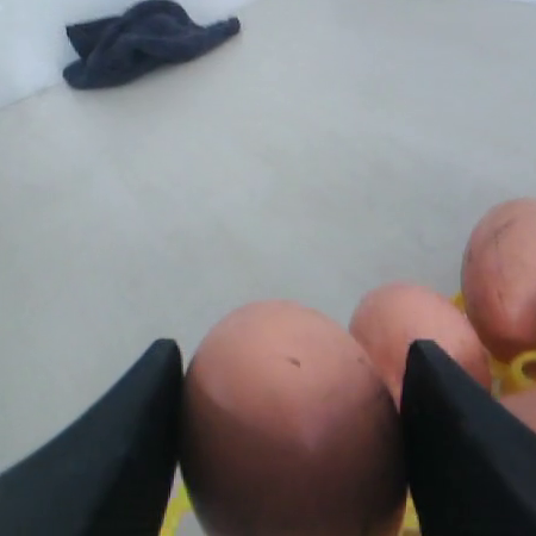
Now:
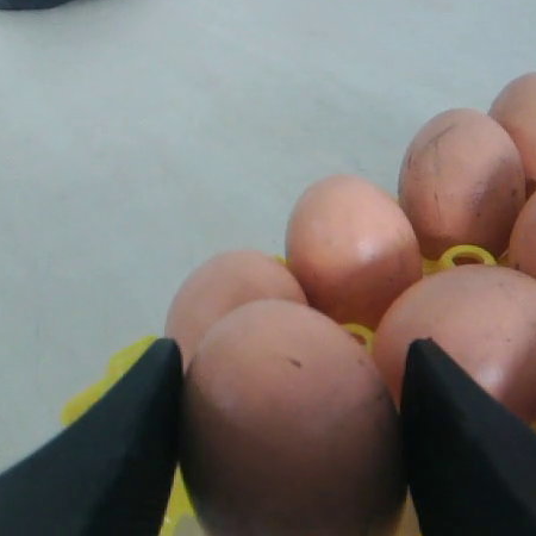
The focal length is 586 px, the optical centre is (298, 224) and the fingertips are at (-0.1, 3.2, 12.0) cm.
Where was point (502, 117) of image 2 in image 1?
out of view
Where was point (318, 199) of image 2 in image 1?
[377, 308]
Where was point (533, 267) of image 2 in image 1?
out of view
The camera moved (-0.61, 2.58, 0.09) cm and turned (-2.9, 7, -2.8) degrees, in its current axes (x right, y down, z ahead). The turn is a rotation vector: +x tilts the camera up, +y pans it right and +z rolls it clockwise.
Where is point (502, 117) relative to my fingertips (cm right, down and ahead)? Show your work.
Match in image 1: out of view, so can't triangulate
Depth ~ 22.0 cm
Right of the camera = (x - centre x) * depth / focal length = (502 - 298) * 22.0 / 586 = 7.7 cm
Down from the camera = (y - centre y) * depth / focal length = (117 - 224) * 22.0 / 586 = -4.0 cm
From the fingertips = (right, down, depth) - fingertips = (7.7, -4.0, 22.0) - (-0.1, 3.2, 12.0) = (7.8, -7.2, 10.0) cm
Between the fingers? no
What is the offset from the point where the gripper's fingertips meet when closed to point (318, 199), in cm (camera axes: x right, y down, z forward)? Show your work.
Match in image 1: (377, 308)
Lens distortion: small
Corrected for the turn = (377, 308) rotated by (2.9, -7, 2.8) degrees = (301, 279)
Disparity in y = 279 - 199 = 80 px
Pixels from centre = 279 - 224 = 55 px
Depth = (focal length * move down - pixels from centre * move ahead) / disparity = (586 * 2.58 - 55 * 0.09) / 80 = (1511.88 - 4.95) / 80 = 1506.93 / 80 = 18.8 cm
Right of the camera = (x - centre x) * depth / focal length = (318 - 298) * 18.8 / 586 = 0.6 cm
Down from the camera = (y - centre y) * depth / focal length = (199 - 224) * 18.8 / 586 = -0.8 cm
From the fingertips = (right, down, depth) - fingertips = (0.6, -0.8, 18.8) - (-0.1, 3.2, 12.0) = (0.7, -4.0, 6.8) cm
Between the fingers? no
